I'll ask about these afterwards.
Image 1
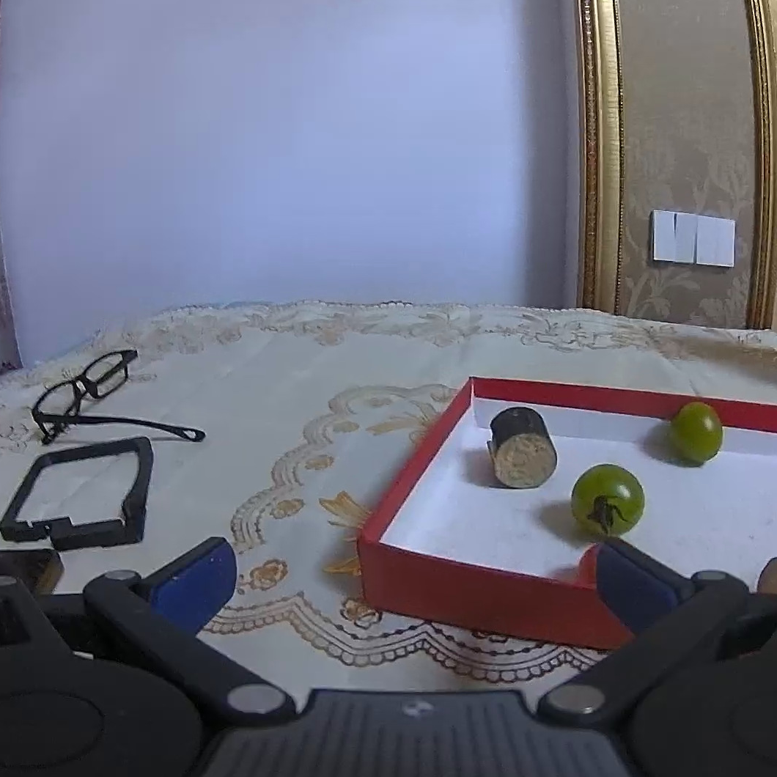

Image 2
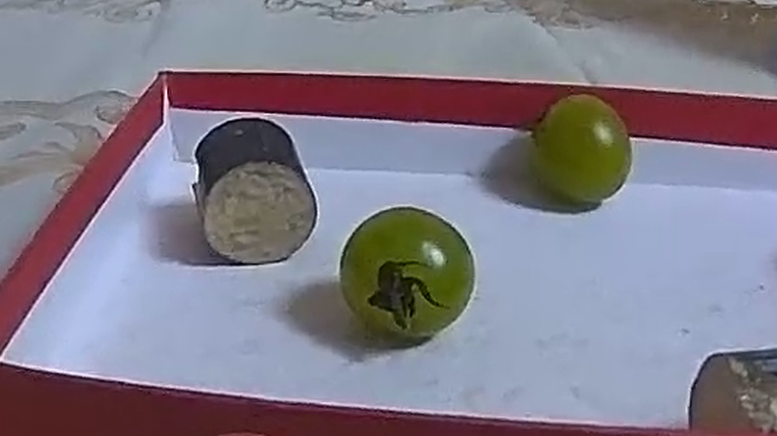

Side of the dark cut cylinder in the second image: left.
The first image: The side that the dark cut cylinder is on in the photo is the right.
